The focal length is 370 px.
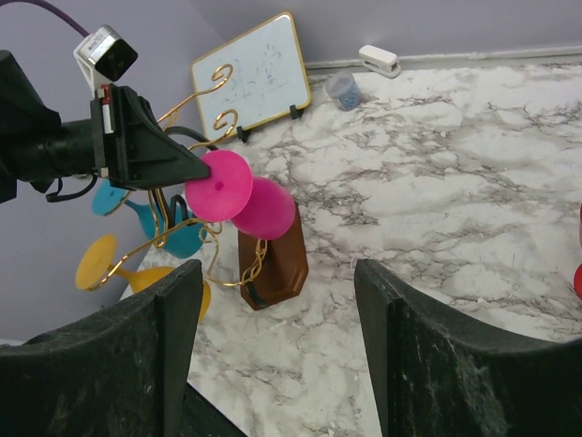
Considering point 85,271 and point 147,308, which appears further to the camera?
point 85,271

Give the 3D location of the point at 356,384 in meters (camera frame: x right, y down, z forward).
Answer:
(0.089, 0.224, 0.496)

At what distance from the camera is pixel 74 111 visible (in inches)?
30.18

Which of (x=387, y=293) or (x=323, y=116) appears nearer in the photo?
(x=387, y=293)

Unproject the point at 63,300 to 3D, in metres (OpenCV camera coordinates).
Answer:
(-0.511, 0.184, 0.826)

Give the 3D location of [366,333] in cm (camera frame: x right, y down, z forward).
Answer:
(2.7, 4.0, 12.8)

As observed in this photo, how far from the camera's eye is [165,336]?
10.3cm

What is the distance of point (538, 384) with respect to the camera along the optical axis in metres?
0.045

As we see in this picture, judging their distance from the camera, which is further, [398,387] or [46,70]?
[46,70]

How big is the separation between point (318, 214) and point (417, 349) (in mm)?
590

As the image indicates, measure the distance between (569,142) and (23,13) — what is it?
92.9cm

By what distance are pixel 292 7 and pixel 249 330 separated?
655mm

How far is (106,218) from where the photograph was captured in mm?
856

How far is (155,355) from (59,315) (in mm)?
898

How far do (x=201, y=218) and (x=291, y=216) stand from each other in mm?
139

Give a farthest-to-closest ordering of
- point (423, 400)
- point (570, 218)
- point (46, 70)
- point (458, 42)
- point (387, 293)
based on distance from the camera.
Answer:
point (46, 70) > point (458, 42) > point (570, 218) > point (387, 293) > point (423, 400)

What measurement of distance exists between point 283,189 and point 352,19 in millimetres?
454

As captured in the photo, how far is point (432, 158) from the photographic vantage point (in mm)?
592

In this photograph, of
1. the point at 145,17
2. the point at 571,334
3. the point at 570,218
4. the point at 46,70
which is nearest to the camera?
the point at 571,334

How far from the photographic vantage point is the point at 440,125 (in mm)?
613

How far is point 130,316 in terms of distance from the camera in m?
0.088

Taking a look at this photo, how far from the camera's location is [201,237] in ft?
1.987

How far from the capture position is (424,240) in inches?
21.15
